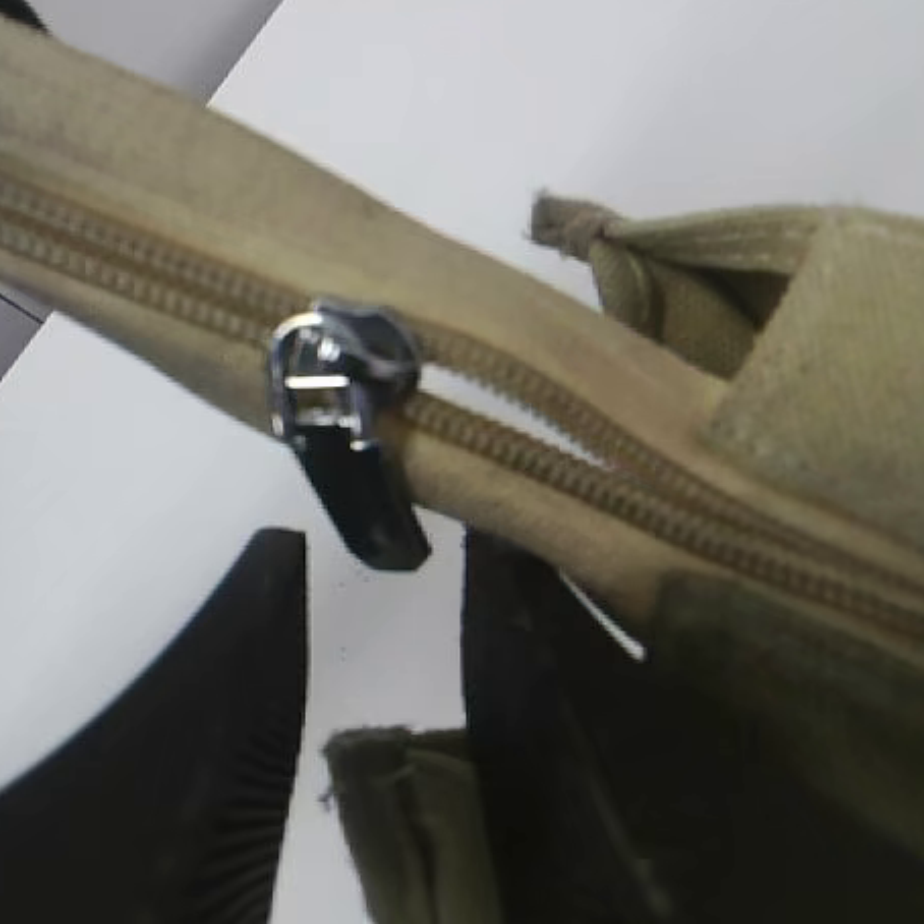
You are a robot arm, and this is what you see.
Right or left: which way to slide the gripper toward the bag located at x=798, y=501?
Right
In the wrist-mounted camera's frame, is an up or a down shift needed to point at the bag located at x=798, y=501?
Up
